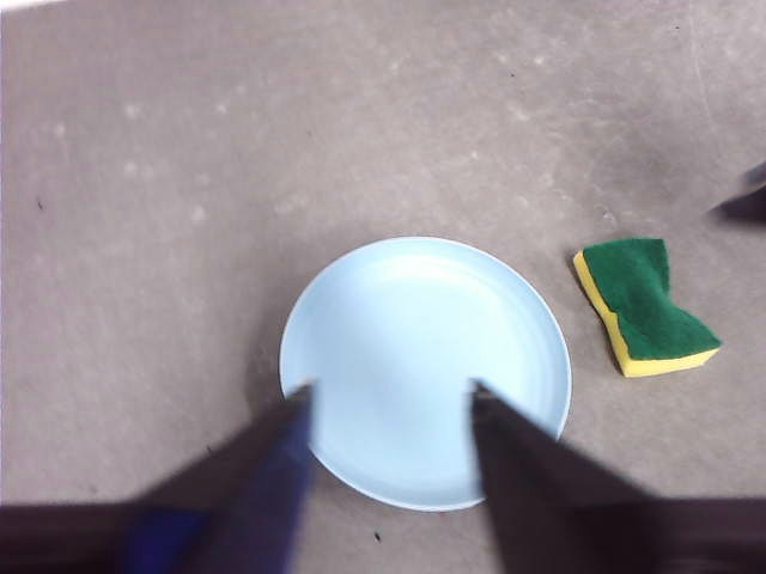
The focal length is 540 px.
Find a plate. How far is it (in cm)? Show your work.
Position in the image: (411, 317)
Opposite edges: (317, 456), (525, 281)
Size in the image = √((525 - 317)² + (456 - 281)²) = 272 px
Physical size ≈ 20.0 cm
Depth = focal length · physical size / size in the image = 540 · 20.0 / 272 = 39.7 cm
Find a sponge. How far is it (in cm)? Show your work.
Position in the image: (624, 274)
Opposite edges: (617, 241), (677, 370)
Size in the image = √((677 - 617)² + (370 - 241)²) = 142 px
Physical size ≈ 10.6 cm
Depth = focal length · physical size / size in the image = 540 · 10.6 / 142 = 40.3 cm
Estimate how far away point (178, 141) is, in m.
0.508
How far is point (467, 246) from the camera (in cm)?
43.1
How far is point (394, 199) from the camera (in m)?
0.489
